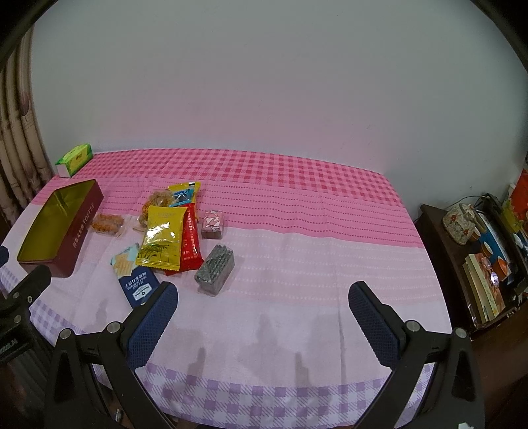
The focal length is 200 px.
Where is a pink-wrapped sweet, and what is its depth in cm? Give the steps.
Pixel: (213, 218)
Edge pixels: (211, 238), (213, 210)
Span in the image = √((213 − 211)² + (238 − 210)²) = 28 px
Real span ≈ 4.7 cm
Distance from the camera = focal length × real span ÷ span in the image = 200 × 4.7 ÷ 28 = 33.6 cm
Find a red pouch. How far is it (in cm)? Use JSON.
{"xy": [191, 259], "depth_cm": 27.7}
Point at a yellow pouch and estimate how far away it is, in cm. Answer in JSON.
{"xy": [160, 250], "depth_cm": 26.5}
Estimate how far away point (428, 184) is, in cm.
53.8
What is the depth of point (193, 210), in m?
0.31
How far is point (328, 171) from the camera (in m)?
0.51
